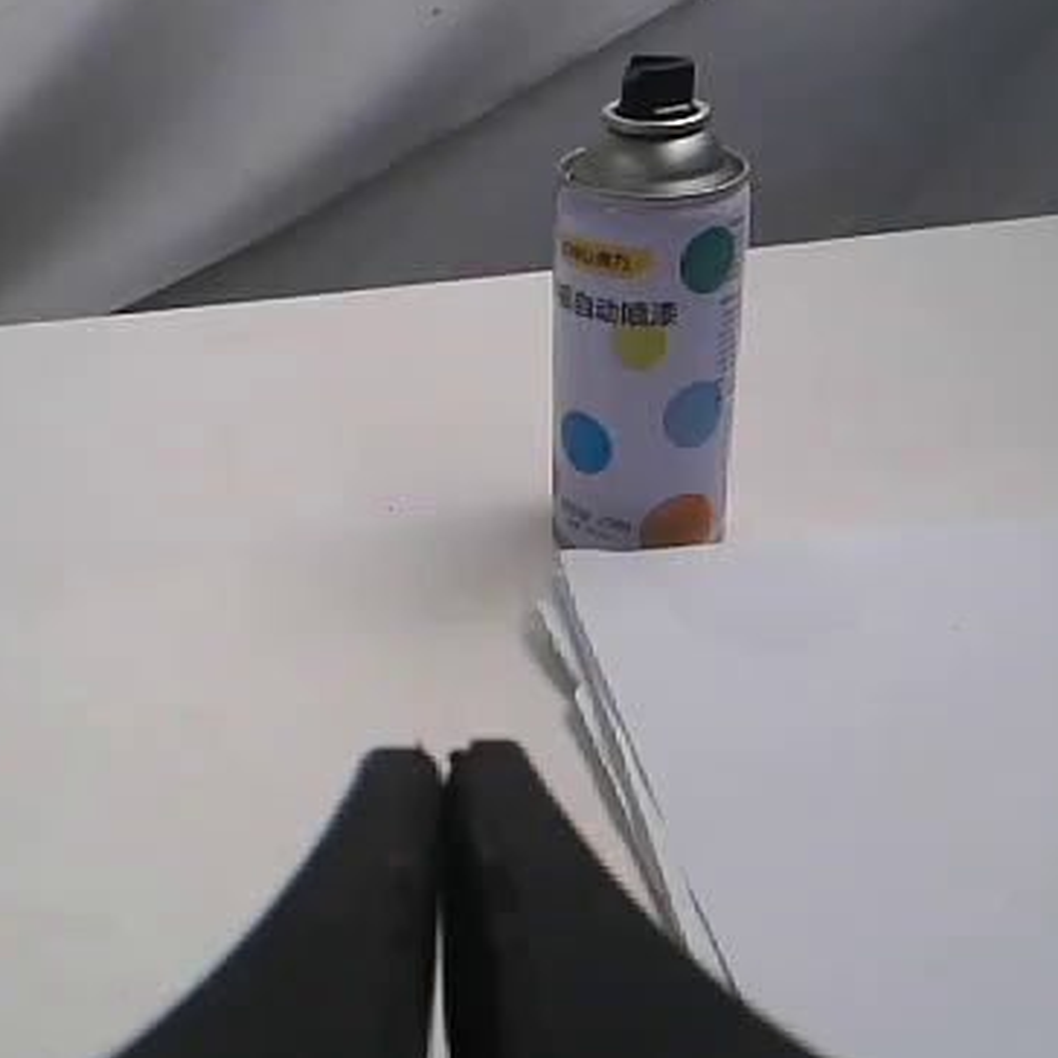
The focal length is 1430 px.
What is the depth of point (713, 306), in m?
0.43
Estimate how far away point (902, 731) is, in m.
0.40
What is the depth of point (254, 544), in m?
0.50
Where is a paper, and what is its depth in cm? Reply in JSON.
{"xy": [989, 794], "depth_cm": 37.3}
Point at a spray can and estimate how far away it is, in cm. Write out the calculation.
Location: (649, 350)
Endpoints: (652, 56), (652, 547)
Size in pixels = 547 − 56 = 491 px
Actual size ≈ 15.3 cm
Distance from the camera = focal length × actual size ÷ size in pixels = 1430 × 15.3 ÷ 491 = 44.6 cm
